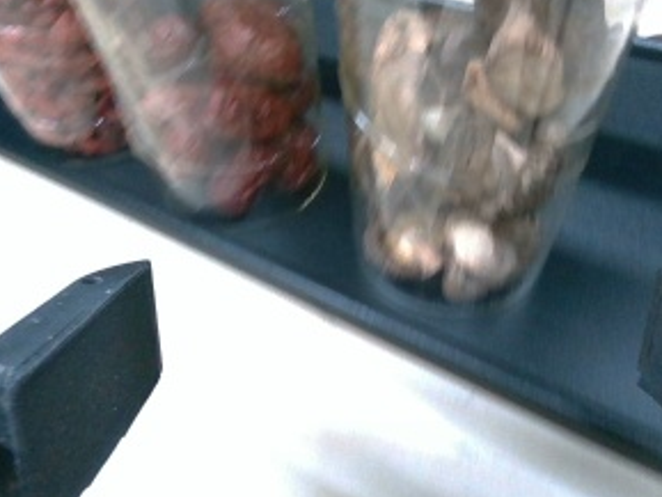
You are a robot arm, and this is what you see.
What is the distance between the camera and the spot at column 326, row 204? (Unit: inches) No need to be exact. 7 in
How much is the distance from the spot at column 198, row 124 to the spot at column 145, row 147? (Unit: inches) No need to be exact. 1 in
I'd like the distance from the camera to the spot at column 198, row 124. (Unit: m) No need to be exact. 0.15 m
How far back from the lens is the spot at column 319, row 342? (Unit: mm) 168 mm
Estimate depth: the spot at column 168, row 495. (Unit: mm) 142 mm
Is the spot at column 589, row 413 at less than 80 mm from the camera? no
